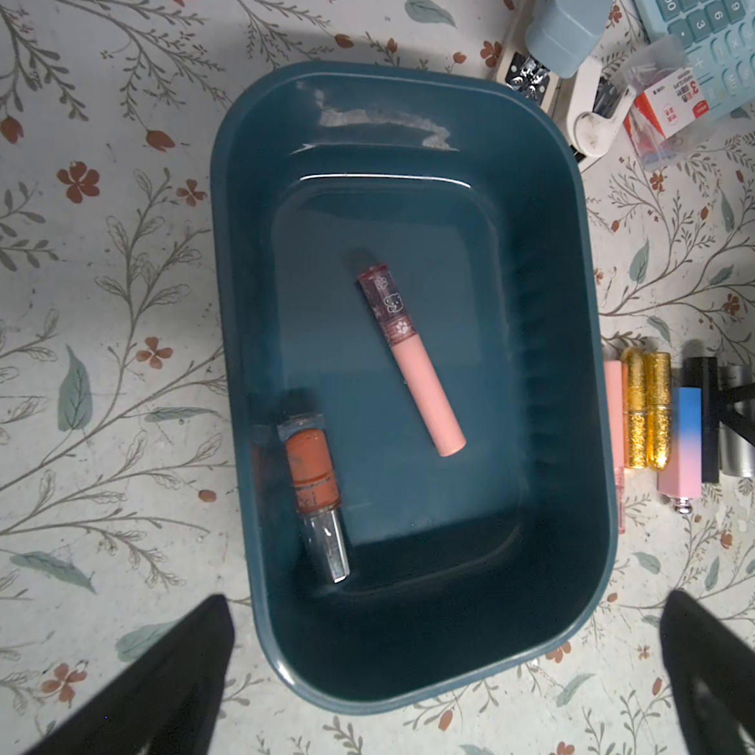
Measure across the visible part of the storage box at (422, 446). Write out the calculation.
Actual size ~ 24.4 cm
Edge pixels: (383, 67), (448, 691)
Apparent size = sqrt((448 - 383)**2 + (691 - 67)**2) = 627 px
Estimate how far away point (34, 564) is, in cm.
18.8
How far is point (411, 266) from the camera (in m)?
0.24
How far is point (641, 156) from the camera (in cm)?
30.3
